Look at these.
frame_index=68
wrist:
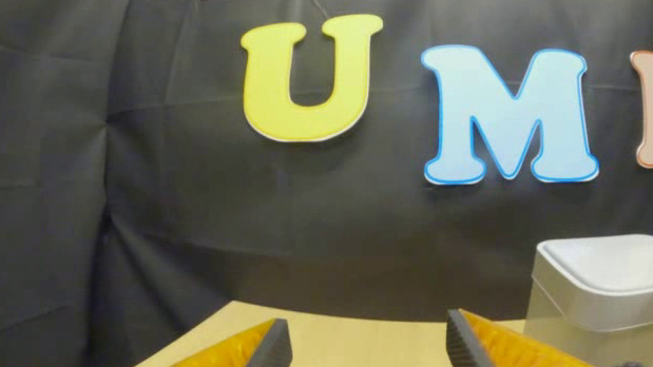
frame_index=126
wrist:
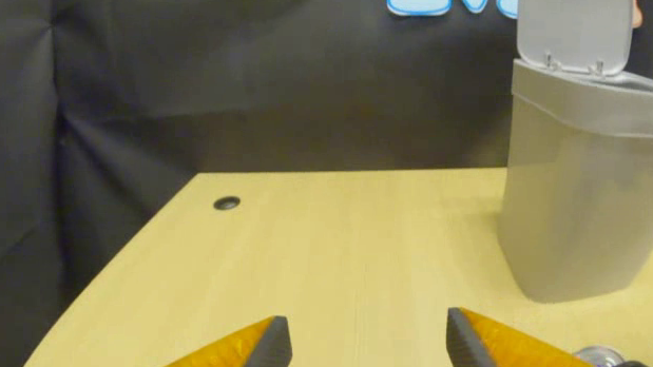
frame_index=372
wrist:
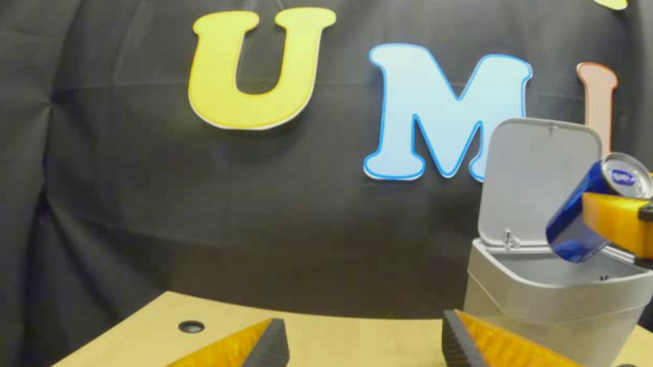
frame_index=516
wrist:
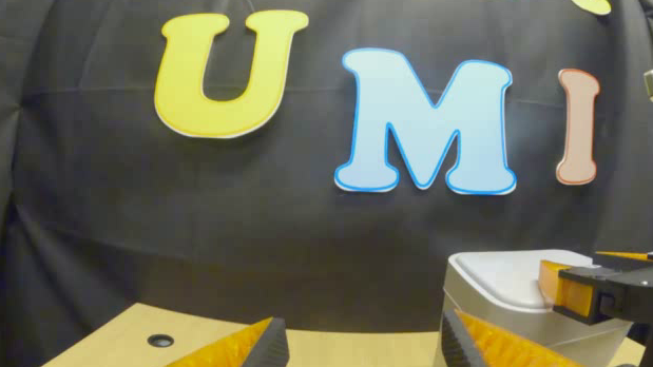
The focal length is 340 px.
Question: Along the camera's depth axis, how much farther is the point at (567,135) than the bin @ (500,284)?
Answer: Roughly 38.4 centimeters.

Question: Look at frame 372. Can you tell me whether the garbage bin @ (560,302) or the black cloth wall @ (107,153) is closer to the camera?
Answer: The garbage bin.

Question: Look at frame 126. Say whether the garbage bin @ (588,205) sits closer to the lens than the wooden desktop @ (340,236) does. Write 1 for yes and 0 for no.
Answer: 1

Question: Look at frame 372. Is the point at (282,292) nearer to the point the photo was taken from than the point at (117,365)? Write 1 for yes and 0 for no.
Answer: 0

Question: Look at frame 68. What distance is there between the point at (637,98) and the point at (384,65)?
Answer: Roughly 65.4 centimeters.

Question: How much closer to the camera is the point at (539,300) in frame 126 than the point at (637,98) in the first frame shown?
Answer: 20.6 centimeters.

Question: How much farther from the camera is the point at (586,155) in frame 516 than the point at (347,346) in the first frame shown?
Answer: 9.5 centimeters.

